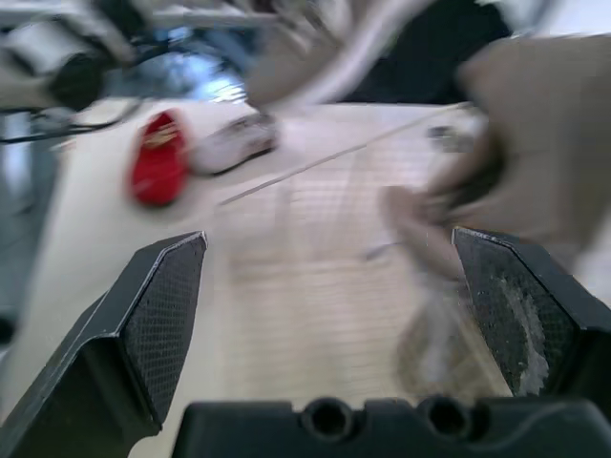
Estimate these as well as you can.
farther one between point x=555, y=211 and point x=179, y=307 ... point x=555, y=211
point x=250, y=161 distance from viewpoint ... 60.7 centimetres
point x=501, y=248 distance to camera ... 8.0 centimetres
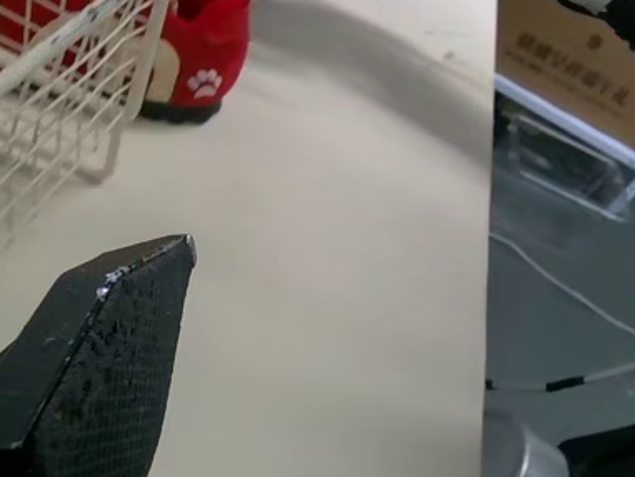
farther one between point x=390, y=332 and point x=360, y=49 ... point x=360, y=49
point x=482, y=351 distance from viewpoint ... 30.3 centimetres
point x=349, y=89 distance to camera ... 39.8 centimetres
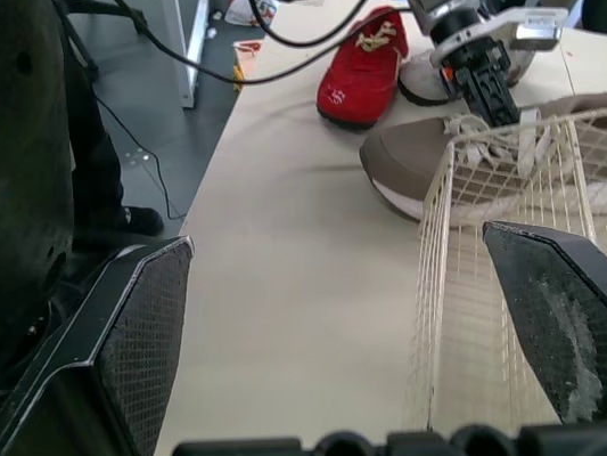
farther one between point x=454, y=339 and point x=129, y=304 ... point x=454, y=339
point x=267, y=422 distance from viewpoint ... 29.4 centimetres
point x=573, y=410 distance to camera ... 7.0 centimetres
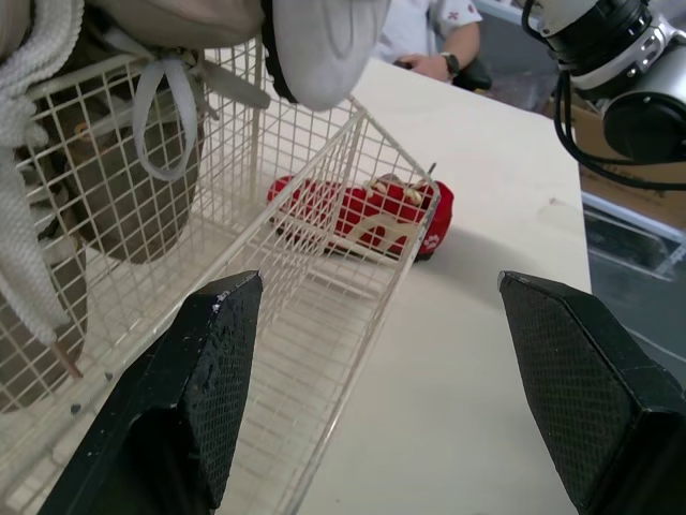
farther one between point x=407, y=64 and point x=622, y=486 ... point x=407, y=64
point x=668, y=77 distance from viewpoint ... 28.8 centimetres
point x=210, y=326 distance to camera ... 6.8 centimetres
